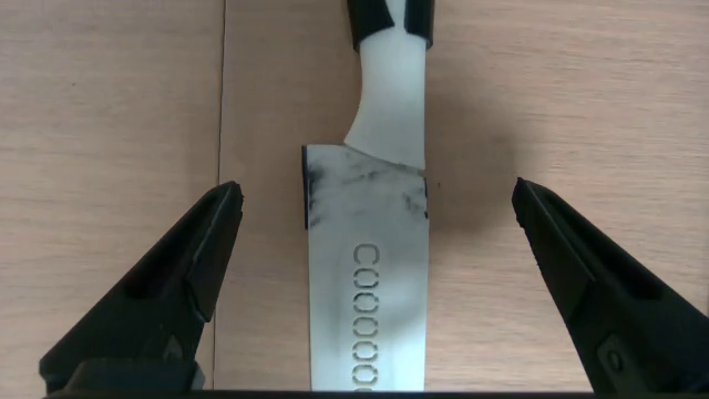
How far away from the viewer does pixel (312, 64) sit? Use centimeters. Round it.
approx. 14 cm

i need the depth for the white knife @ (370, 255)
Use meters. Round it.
approx. 0.13 m

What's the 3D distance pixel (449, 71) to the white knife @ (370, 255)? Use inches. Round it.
approx. 3 in

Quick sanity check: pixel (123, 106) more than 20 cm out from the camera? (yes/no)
no

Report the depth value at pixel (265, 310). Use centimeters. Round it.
approx. 14 cm

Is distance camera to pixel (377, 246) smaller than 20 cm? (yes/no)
yes

